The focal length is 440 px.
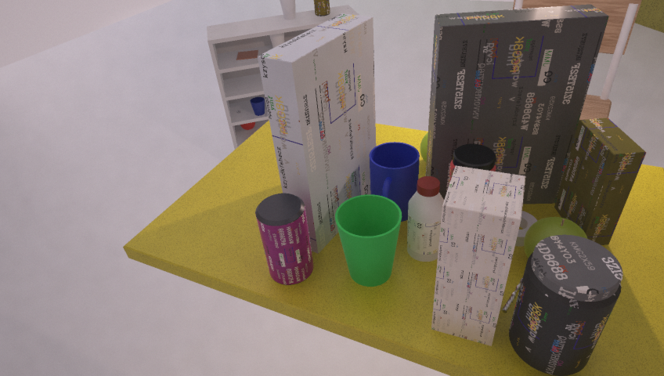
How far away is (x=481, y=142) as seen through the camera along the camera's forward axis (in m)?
0.666

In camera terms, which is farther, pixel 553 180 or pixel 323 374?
pixel 323 374

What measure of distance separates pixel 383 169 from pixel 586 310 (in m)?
0.330

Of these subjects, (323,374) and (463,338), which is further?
(323,374)

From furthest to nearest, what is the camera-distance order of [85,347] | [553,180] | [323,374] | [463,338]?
[85,347], [323,374], [553,180], [463,338]

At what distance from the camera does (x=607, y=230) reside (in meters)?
0.628

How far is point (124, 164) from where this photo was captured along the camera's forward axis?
2537 millimetres

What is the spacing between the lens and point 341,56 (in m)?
0.574

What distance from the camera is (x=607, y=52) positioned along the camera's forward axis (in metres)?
1.660

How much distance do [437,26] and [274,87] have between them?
23.9 centimetres

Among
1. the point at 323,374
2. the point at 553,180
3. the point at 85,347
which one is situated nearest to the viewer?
the point at 553,180

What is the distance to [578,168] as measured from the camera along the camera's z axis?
636 mm

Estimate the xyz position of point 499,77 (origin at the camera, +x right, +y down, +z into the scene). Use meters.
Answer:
(0.229, -0.151, 0.603)

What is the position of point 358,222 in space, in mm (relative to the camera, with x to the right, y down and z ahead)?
(38, 50, 631)

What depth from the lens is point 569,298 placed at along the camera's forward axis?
1.383 feet

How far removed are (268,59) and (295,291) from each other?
1.039ft

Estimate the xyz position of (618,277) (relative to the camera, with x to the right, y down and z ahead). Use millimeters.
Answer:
(275, 86, 421)

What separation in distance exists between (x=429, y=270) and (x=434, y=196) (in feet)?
0.379

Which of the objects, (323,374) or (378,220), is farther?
(323,374)

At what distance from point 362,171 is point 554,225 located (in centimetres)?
29.2

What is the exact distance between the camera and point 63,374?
58.13 inches

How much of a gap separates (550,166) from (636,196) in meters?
0.174

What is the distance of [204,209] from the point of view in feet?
2.592
